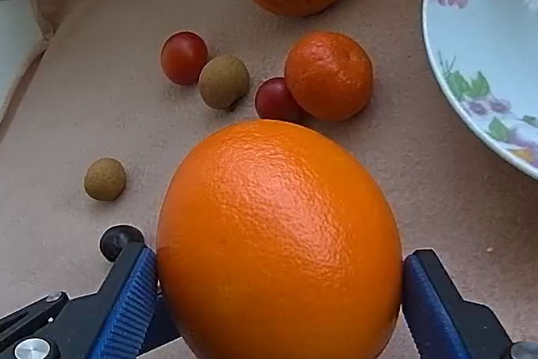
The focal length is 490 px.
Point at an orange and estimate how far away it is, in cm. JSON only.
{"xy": [280, 253], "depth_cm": 9.8}
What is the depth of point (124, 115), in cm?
32.9
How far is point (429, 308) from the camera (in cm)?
9.4
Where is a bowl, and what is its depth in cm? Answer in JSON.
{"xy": [463, 90], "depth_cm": 16.6}
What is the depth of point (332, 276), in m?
0.097
